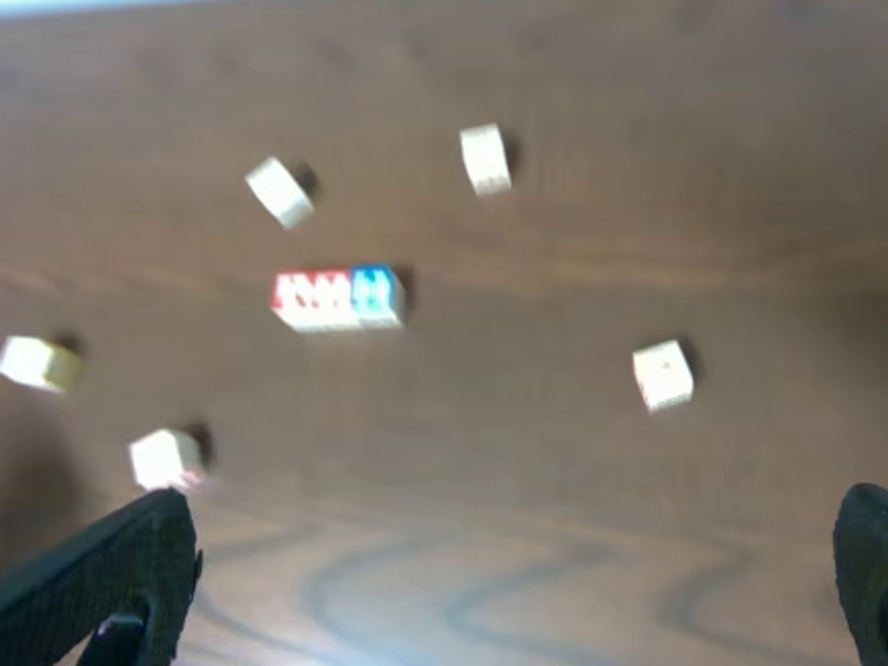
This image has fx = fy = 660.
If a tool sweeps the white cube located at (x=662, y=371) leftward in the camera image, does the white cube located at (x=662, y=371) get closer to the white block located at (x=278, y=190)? Yes.
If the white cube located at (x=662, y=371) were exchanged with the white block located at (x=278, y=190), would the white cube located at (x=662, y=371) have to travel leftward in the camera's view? Yes.
